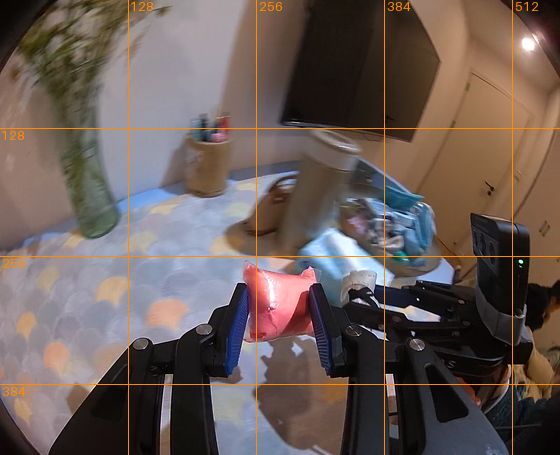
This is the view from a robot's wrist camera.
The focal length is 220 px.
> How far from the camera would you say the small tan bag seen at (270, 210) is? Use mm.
335 mm.
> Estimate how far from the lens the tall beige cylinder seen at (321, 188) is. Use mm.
264 mm, roughly.
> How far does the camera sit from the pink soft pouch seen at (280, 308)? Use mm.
110 mm or so.
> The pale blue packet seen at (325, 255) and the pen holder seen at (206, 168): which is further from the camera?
Looks like the pen holder.
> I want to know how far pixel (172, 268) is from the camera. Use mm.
Roughly 276 mm from the viewpoint.
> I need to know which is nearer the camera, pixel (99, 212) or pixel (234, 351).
It's pixel (234, 351).
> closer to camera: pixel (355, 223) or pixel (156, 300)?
Pixel (156, 300), by the look of it.
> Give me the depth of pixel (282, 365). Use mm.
Around 221 mm.
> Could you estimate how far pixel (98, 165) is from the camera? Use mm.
241 mm.
